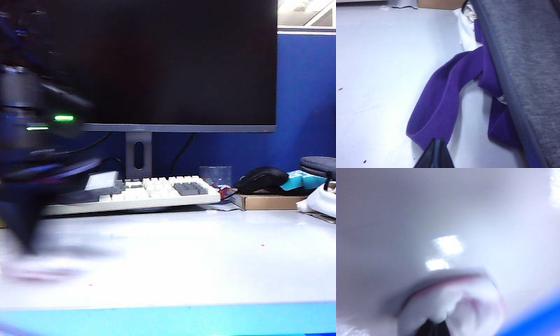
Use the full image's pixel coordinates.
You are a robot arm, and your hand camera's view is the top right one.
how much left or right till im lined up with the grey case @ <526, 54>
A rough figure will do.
0.09 metres to the right to line up with the grey case @ <526, 54>.
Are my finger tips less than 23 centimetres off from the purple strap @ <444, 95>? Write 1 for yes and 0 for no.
1
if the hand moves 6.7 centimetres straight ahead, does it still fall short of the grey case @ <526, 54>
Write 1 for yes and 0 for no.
1
